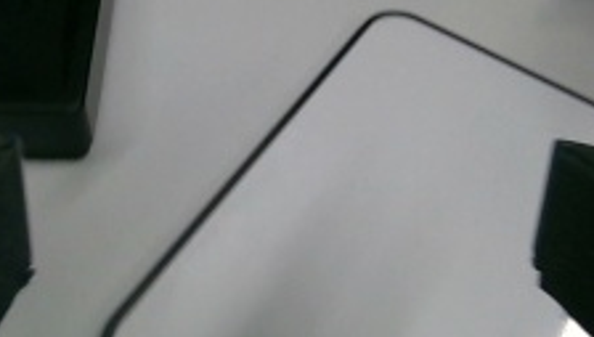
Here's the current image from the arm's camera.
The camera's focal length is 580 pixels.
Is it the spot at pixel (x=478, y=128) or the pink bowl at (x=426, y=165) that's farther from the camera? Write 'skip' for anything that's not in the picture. skip
Find the board. Give the pixel, then the depth in cm. Write 'skip' for anything that's not in the picture. (x=425, y=234), 21 centimetres
